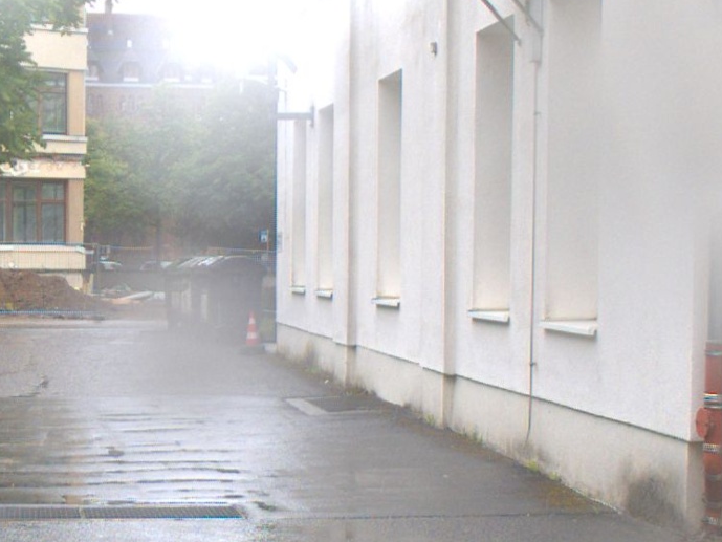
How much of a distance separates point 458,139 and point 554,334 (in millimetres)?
3142

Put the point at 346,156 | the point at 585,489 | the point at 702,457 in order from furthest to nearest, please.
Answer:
1. the point at 346,156
2. the point at 585,489
3. the point at 702,457

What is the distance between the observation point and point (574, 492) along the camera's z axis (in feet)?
38.7

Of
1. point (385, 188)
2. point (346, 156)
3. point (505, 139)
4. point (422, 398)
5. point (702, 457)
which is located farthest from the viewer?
point (346, 156)

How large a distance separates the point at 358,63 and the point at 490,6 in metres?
6.30

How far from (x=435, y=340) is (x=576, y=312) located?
308 cm

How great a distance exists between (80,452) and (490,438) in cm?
340

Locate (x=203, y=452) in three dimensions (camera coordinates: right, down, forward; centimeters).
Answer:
(-129, 142, 1387)

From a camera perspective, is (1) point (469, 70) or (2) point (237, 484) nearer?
(2) point (237, 484)

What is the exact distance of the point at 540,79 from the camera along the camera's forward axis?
504 inches

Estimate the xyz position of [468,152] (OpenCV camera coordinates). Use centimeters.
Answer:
(92, -98, 1494)

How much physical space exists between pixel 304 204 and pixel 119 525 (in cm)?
1439

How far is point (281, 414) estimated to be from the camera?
649 inches

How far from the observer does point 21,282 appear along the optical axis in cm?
5495

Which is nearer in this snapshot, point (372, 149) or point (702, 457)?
point (702, 457)

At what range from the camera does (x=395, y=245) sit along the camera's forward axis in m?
18.5

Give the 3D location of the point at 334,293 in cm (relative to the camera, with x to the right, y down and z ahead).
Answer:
(-32, 26, 2051)

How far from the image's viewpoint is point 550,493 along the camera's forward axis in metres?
11.6

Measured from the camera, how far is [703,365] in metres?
9.97

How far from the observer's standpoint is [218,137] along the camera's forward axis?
77.9 meters

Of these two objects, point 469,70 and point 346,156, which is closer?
point 469,70

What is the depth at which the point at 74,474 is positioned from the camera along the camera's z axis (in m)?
12.8

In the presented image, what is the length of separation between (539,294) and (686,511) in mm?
3058
